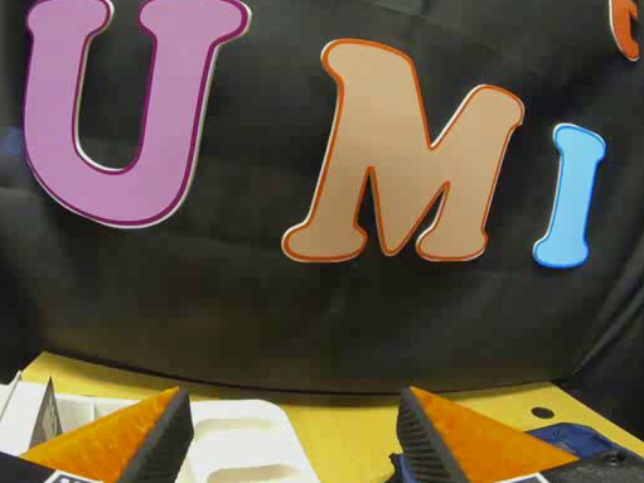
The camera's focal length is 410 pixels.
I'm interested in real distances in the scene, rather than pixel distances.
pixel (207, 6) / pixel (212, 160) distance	20.1cm
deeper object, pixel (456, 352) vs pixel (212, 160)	Pixel (456, 352)
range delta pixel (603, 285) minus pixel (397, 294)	11.1cm
